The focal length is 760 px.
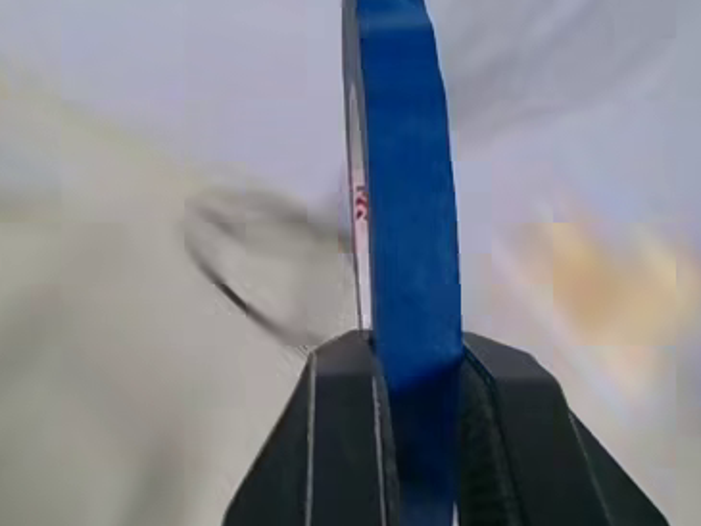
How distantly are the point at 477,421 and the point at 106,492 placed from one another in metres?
0.216

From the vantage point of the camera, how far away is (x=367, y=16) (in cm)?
11.2

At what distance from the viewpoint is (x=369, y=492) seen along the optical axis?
6.4cm

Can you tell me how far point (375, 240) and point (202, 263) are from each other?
14.18 inches

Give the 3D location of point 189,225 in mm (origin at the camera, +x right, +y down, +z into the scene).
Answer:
(-102, -23, 474)

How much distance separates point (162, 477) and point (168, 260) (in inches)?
6.65

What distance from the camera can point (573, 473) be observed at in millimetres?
67

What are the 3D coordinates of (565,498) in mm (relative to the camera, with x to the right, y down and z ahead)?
(18, 20, 65)

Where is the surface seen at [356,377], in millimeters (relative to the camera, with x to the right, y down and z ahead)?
(1, 13, 83)

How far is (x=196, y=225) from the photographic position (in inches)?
18.94

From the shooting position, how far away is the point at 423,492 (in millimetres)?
91

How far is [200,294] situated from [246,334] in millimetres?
36

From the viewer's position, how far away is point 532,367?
86mm

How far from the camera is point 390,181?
0.095 m

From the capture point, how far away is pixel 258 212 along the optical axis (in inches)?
21.66

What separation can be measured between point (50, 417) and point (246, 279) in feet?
0.634

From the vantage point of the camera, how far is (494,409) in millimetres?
76

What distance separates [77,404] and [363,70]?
0.227m
